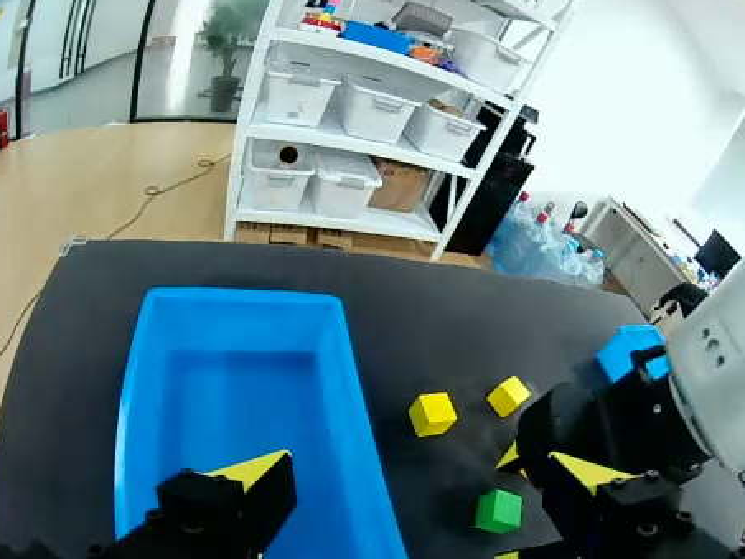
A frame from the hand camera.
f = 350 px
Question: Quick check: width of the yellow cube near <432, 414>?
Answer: I'd say 40 millimeters.

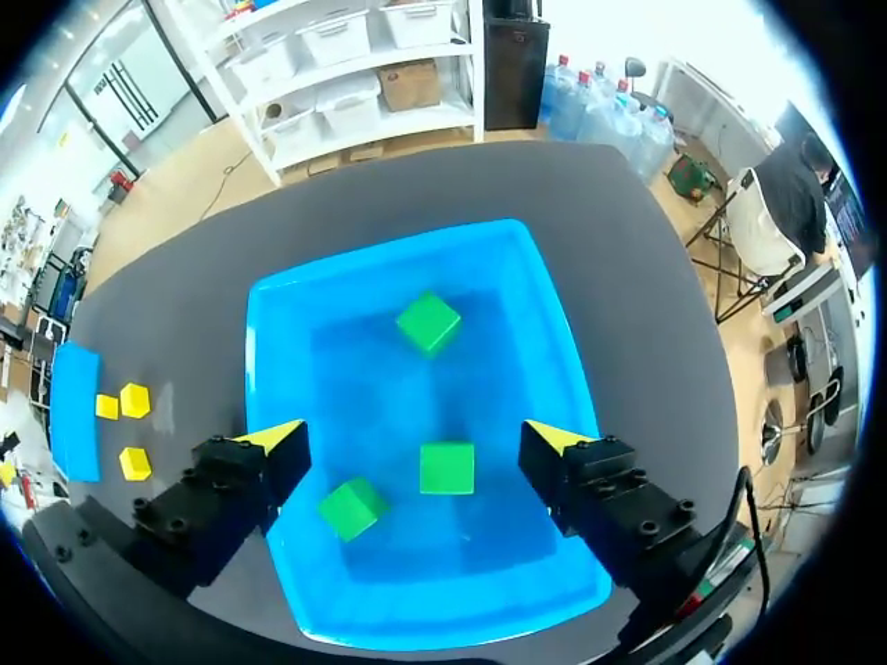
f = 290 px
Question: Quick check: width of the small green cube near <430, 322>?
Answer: I'd say 32 millimeters.

